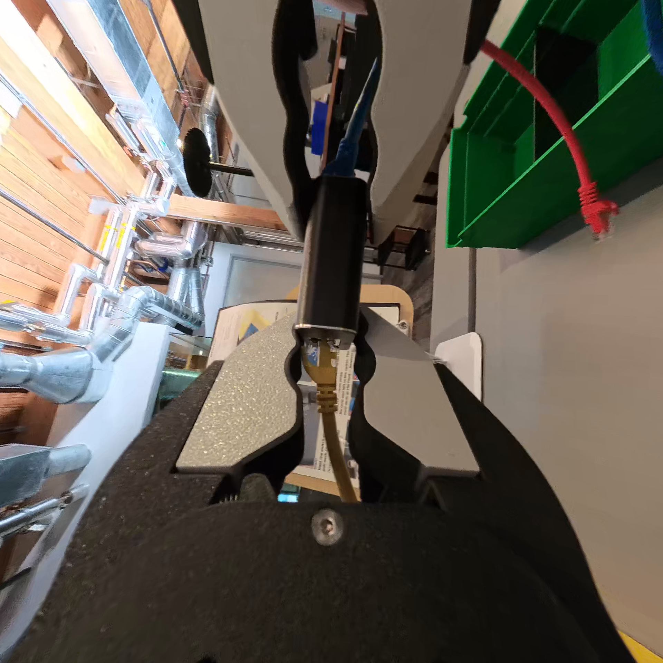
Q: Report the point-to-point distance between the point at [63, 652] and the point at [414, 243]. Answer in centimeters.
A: 297.9 centimeters.
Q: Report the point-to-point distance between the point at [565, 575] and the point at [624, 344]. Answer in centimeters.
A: 30.6 centimeters.
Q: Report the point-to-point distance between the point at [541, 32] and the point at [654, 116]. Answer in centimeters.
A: 19.9 centimeters.
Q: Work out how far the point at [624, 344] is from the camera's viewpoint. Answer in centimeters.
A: 25.2 centimeters.
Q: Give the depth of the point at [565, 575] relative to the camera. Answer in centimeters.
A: 4.7 centimeters.
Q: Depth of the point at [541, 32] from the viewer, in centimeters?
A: 30.8 centimeters.
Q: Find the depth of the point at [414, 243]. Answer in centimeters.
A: 274.1 centimeters.
